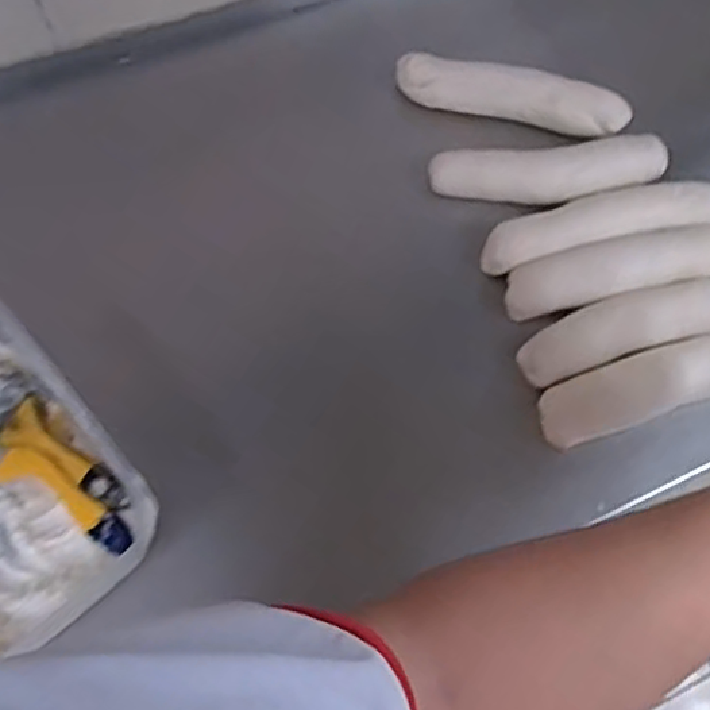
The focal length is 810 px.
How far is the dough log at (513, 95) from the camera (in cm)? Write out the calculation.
Endpoints: (396, 70), (633, 118)
Physical size ≈ 23.4 cm
Apparent size = sqrt((633 - 396)^2 + (118 - 70)^2) = 242 px
Distance = focal length * physical size / apparent size = 810 * 23.4 / 242 = 78.3 cm
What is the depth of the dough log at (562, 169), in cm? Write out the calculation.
Endpoints: (428, 184), (668, 162)
Physical size ≈ 22.5 cm
Apparent size = sqrt((668 - 428)^2 + (184 - 162)^2) = 241 px
Distance = focal length * physical size / apparent size = 810 * 22.5 / 241 = 75.6 cm
